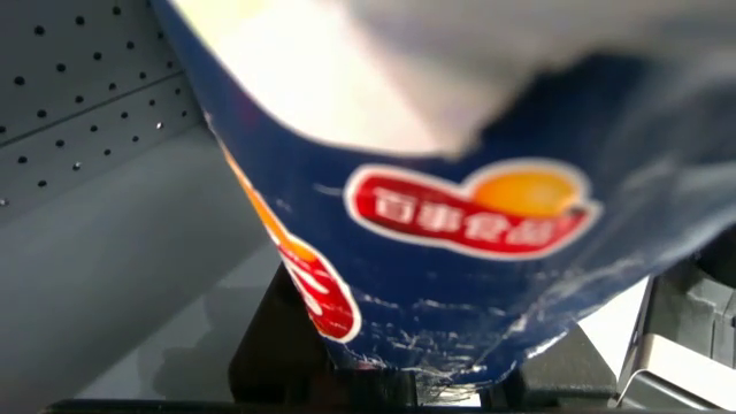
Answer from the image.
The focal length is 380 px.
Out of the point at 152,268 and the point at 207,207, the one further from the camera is the point at 207,207.
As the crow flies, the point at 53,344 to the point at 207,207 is 5.1 inches.
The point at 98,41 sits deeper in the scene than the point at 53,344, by 2.1 inches.
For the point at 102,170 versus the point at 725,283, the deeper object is the point at 725,283.
